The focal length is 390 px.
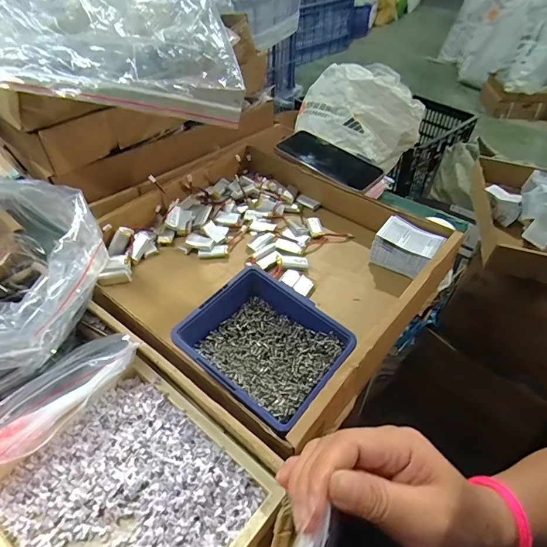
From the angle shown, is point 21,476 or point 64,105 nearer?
point 21,476

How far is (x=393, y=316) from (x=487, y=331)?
0.59 m

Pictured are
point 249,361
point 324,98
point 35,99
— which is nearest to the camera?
point 249,361

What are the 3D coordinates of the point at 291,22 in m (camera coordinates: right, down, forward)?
(0.078, -1.061, 1.663)

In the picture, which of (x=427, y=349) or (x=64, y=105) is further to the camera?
(x=427, y=349)

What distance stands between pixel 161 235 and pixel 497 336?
730 mm

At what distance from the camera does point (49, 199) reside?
0.43 meters

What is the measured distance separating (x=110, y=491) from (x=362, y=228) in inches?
17.50

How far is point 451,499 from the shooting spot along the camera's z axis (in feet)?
0.65

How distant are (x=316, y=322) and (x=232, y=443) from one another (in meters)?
0.14

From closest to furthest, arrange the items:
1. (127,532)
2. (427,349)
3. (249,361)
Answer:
(127,532) < (249,361) < (427,349)

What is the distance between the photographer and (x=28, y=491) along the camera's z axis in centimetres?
31.5

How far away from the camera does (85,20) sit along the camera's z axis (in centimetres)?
46.3

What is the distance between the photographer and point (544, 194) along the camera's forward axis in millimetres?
762

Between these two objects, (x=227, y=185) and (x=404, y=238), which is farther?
(x=227, y=185)

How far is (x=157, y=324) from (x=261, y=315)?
0.12 m

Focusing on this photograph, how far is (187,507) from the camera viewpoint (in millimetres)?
303

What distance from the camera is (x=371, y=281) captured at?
49.8 cm

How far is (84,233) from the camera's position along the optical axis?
399 millimetres

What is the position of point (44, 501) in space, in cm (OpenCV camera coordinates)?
(-18.2, 18.1, 31.2)

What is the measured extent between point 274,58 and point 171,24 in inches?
52.92

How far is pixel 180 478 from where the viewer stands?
1.035 feet

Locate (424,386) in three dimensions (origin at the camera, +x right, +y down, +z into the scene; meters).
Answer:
(0.376, 0.282, 0.981)
